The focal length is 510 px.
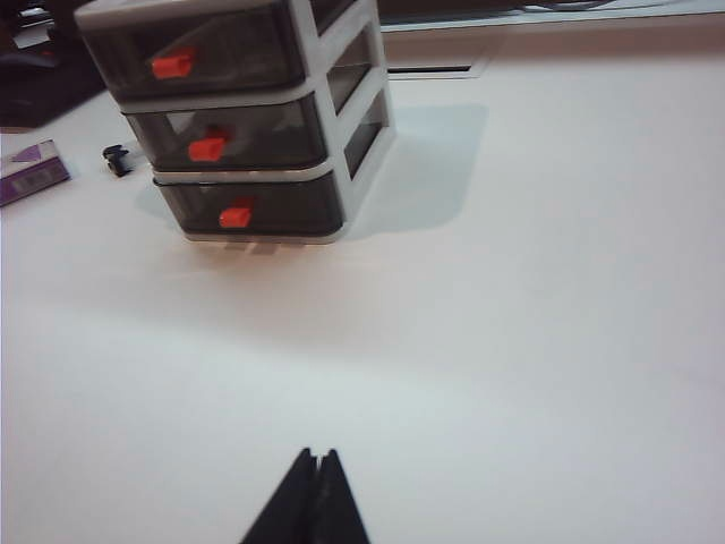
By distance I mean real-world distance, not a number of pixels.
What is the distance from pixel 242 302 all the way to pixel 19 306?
16.4cm

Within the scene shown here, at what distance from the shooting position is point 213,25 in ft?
0.85

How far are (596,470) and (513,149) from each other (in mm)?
259

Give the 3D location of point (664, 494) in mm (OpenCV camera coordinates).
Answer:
(105, 80, 184)

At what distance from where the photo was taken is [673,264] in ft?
0.89

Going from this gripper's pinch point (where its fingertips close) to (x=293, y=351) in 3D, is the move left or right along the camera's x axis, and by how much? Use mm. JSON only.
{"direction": "left", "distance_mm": 31}

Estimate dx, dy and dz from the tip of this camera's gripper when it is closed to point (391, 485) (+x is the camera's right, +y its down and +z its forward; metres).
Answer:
(0.018, 0.048, 0.109)

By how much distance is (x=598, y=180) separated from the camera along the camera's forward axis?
1.112 feet

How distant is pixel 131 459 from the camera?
237 millimetres

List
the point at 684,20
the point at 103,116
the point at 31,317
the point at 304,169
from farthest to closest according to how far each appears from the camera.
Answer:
the point at 103,116 → the point at 684,20 → the point at 31,317 → the point at 304,169

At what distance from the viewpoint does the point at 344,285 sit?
0.30 meters

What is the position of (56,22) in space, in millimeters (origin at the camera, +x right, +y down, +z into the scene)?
(-538, -426, 884)

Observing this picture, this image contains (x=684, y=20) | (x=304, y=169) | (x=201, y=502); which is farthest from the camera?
(x=684, y=20)

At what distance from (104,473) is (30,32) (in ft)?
4.10

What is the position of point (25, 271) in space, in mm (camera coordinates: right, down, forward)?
(-254, 1, 382)

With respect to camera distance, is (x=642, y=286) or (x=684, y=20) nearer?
(x=642, y=286)

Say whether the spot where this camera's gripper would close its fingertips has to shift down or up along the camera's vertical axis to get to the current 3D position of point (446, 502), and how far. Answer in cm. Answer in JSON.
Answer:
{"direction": "down", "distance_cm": 5.1}

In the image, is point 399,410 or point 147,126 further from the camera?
point 147,126

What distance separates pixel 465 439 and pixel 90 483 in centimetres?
16.7

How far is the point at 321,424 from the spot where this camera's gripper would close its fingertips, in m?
0.14

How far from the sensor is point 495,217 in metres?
0.33

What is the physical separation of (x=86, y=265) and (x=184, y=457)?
0.20m

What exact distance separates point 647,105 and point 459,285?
24.4cm

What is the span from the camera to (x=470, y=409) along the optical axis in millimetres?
225

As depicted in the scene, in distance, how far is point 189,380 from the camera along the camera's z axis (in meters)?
0.27

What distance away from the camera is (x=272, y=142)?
11.83 inches
